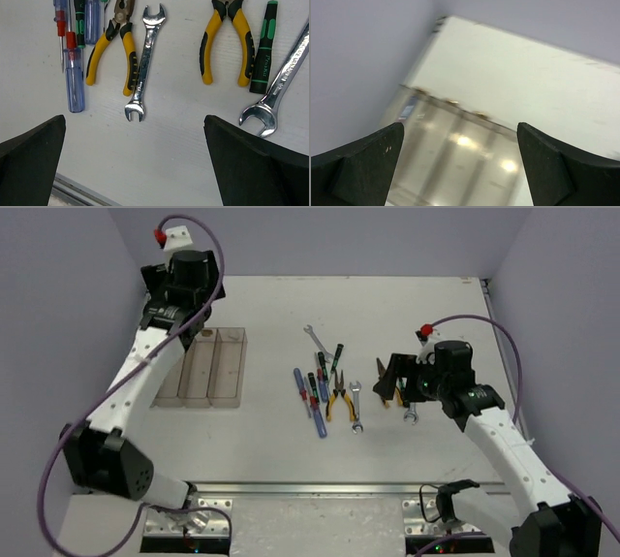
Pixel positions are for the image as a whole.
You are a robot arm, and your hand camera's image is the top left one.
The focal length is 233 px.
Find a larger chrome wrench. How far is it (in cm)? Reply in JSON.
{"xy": [293, 66], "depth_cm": 23.7}
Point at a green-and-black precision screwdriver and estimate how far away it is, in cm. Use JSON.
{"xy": [263, 54], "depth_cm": 23.9}
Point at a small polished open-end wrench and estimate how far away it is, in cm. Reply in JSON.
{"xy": [142, 66], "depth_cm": 30.4}
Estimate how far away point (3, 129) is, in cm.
43.3
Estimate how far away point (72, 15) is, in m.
0.35
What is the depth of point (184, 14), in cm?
28.3
